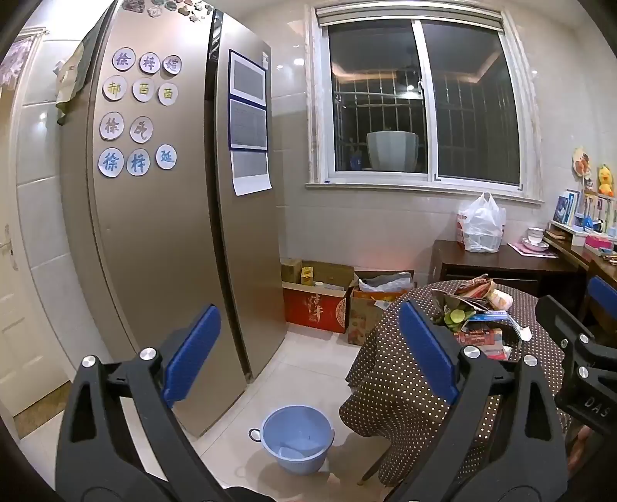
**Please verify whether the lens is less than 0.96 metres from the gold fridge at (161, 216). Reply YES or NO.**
YES

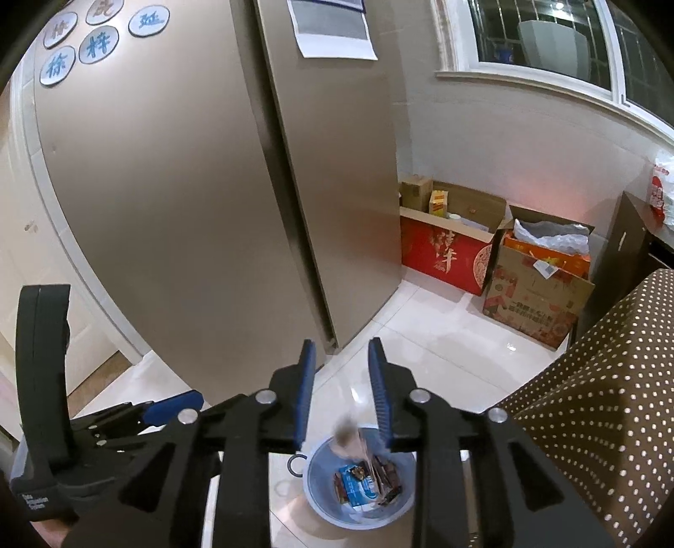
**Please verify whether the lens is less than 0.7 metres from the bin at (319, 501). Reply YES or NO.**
YES

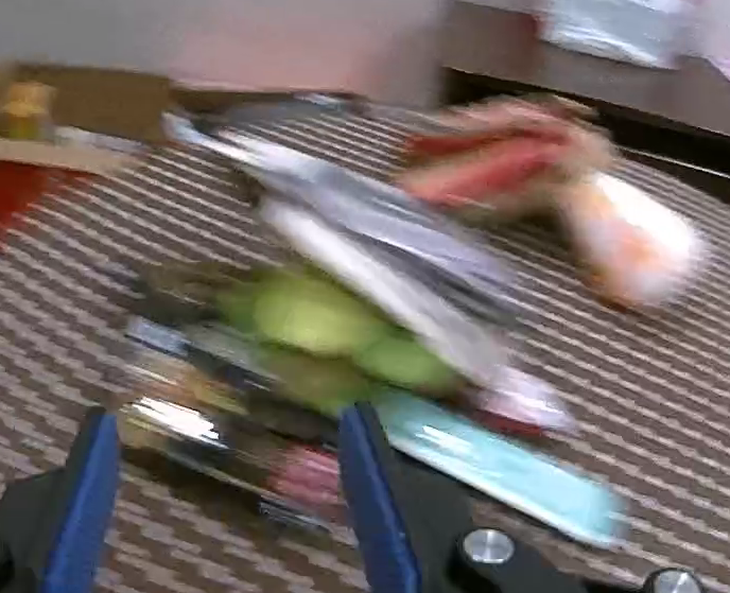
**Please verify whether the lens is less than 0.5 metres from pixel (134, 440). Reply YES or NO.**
YES

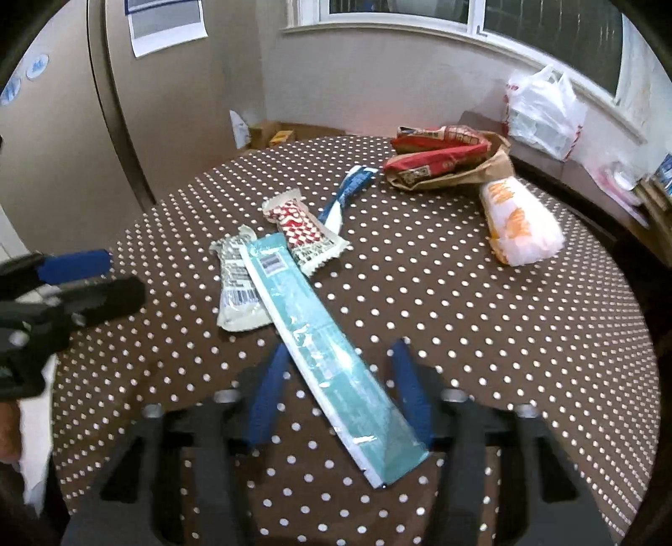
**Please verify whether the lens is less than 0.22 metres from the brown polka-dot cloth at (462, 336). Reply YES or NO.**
YES

